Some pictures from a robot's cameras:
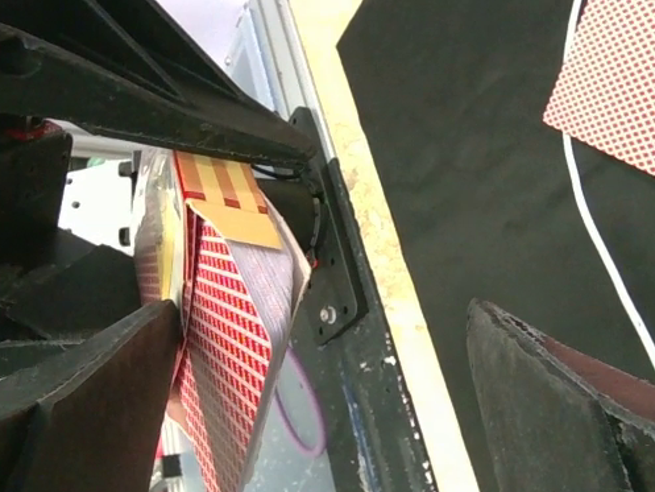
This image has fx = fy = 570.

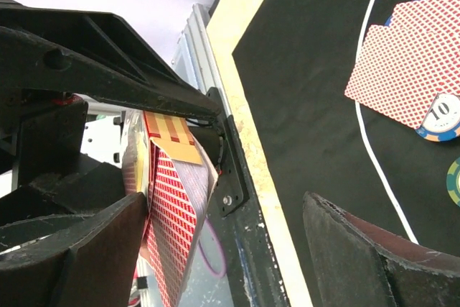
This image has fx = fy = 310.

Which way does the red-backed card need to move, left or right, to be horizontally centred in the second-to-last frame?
Left.
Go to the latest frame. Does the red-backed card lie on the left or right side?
Right.
